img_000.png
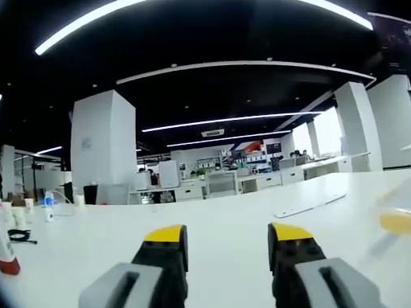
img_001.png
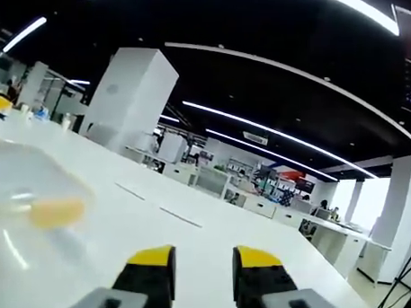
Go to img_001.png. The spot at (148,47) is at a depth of 3.07 m.
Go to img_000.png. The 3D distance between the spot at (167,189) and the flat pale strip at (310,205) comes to 2.11 m.
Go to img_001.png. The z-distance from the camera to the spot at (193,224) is 0.46 m.
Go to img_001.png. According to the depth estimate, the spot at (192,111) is 5.05 m from the camera.
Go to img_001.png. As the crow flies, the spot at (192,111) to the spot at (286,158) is 2.75 m.
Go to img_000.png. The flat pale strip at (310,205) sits 0.47 m from the camera.
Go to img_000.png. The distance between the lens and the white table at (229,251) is 0.30 m.
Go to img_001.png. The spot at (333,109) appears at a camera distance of 2.74 m.
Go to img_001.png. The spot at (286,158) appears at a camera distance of 4.49 m.
